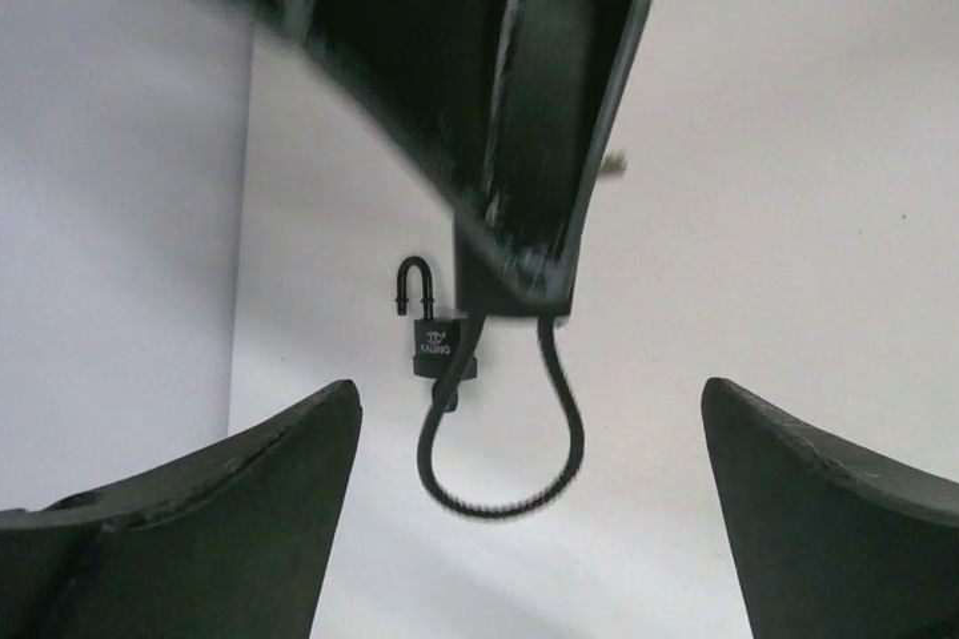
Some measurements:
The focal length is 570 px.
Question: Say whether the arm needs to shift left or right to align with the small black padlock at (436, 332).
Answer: Measured against the claw, the small black padlock at (436, 332) lies left.

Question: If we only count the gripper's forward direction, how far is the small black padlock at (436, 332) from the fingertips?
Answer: The remaining forward travel before the fingers are even with the small black padlock at (436, 332) is 20.7 centimetres.

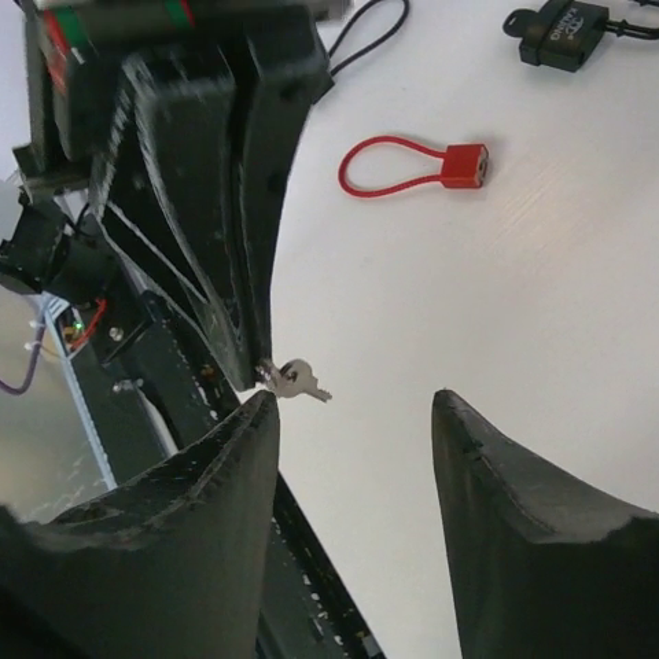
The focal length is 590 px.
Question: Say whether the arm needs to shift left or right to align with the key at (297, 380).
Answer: Measured against the claw, the key at (297, 380) lies left.

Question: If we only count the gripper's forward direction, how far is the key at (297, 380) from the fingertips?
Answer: The remaining forward travel before the fingers are even with the key at (297, 380) is 4.3 centimetres.

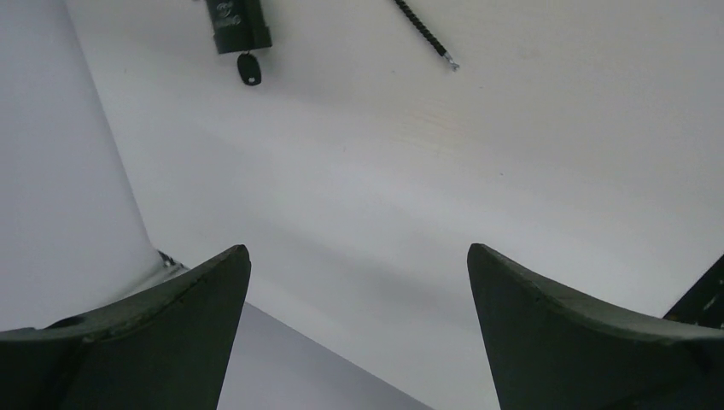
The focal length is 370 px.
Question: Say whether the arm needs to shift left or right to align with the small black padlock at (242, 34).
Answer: Measured against the claw, the small black padlock at (242, 34) lies left.

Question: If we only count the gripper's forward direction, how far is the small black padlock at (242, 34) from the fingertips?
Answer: The remaining forward travel before the fingers are even with the small black padlock at (242, 34) is 22.6 centimetres.

